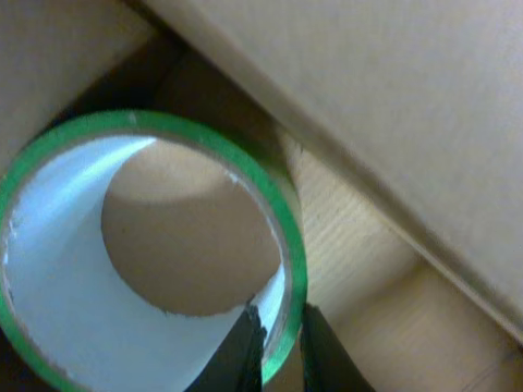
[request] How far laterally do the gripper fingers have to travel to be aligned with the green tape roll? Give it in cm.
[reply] left 6.3
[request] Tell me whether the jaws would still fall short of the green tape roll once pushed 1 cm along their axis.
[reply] Yep.
